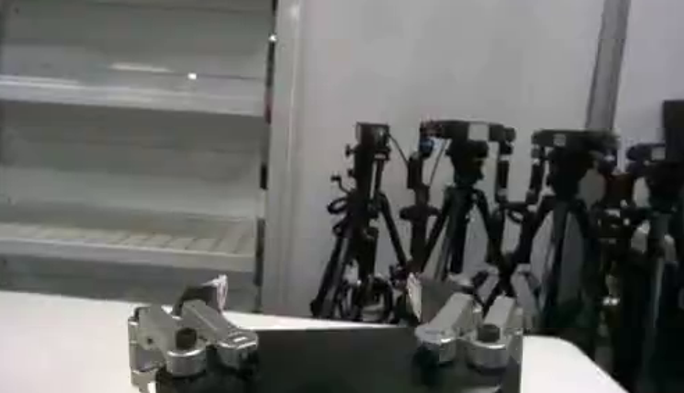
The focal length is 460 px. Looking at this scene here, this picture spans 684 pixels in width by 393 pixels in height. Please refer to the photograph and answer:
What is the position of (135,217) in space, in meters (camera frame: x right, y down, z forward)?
(-0.617, 0.062, 1.333)

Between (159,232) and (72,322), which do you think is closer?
(72,322)

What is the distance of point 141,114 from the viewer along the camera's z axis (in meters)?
1.368

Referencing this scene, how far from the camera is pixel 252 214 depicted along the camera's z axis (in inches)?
55.87

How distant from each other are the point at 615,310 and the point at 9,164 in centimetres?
172.5

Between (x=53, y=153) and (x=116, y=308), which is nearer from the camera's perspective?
(x=116, y=308)

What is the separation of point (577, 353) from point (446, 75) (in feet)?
3.837

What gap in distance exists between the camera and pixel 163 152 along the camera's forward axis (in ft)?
4.543

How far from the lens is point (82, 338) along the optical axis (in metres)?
0.494

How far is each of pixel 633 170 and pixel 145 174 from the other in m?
1.414

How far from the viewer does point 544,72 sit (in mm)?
1610

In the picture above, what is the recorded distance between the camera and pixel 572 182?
1236 mm

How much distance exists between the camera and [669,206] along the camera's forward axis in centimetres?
124.1

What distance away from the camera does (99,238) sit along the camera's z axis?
1.123m

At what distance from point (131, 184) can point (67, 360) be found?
1.038 m

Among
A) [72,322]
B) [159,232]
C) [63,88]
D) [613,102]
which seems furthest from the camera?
[613,102]

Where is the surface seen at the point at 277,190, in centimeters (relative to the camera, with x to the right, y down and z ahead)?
(-20.3, -1.7, 142.4)

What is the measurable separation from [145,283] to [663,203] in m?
1.485

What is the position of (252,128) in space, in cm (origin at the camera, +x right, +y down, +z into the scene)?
(-27.5, -20.7, 138.7)

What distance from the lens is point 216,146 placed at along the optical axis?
4.561 ft

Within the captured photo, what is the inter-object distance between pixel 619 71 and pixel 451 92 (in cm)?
57.6

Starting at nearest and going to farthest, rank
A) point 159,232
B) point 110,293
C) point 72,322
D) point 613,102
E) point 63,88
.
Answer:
point 72,322, point 63,88, point 159,232, point 110,293, point 613,102
